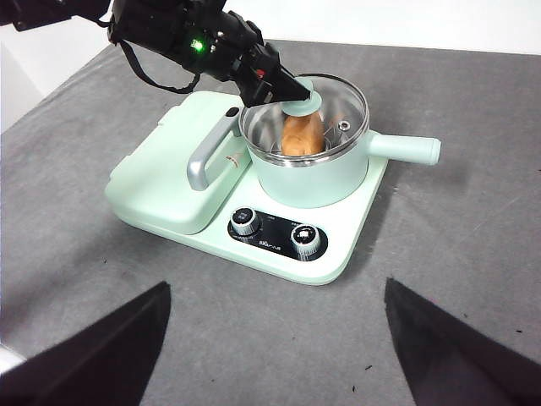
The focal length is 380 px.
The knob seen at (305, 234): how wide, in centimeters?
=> 3.3
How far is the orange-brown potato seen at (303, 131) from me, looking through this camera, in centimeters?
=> 46.2
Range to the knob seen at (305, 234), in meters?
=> 0.447
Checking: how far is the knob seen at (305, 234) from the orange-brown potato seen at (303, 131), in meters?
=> 0.125
